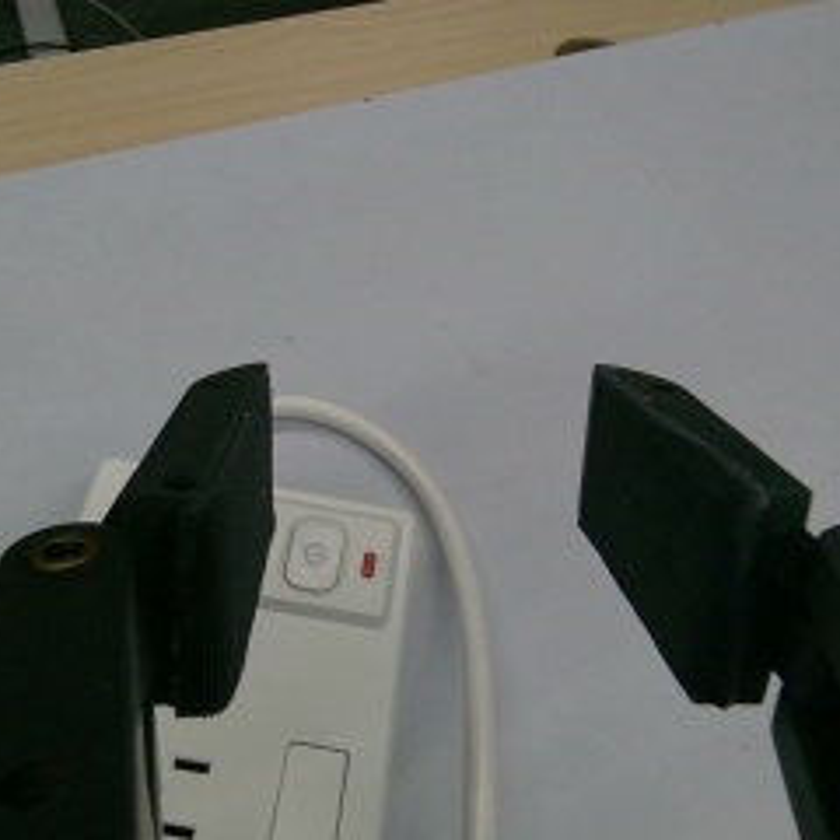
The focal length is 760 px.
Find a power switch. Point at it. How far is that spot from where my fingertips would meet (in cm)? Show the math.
Where the fingertips would meet: pixel (446, 434), depth ≈ 11.2 cm
Power switch: pixel (313, 778), depth ≈ 16.4 cm
Ahead = object depth - fingertip depth = 16.4 - 11.2 = 5.2 cm
Right of the fingertips ≈ -2.4 cm
Down from the fingertips ≈ 7.6 cm
Total distance = sqrt(ahead^2 + right^2 + down^2) = sqrt(5.2^2 + (-2.4)^2 + 7.6^2) = 9.5 cm
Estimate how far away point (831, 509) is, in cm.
24.1
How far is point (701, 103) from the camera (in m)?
0.350
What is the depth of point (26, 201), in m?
0.278
